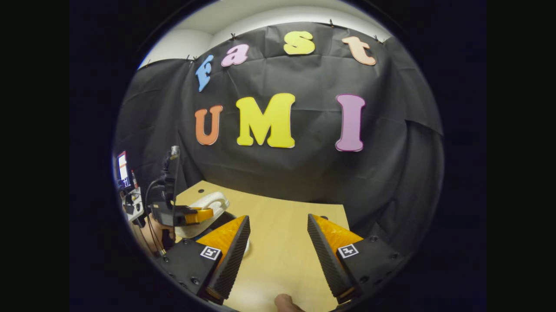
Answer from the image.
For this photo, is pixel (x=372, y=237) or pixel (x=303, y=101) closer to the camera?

Closer: pixel (x=372, y=237)

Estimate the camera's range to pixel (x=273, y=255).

Roughly 47.6cm from the viewpoint.

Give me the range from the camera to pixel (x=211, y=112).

Its depth is about 84.7cm.

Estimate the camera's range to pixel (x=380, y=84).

Depth: 45.9cm.

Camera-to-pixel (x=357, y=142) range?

Its depth is about 61.8cm.

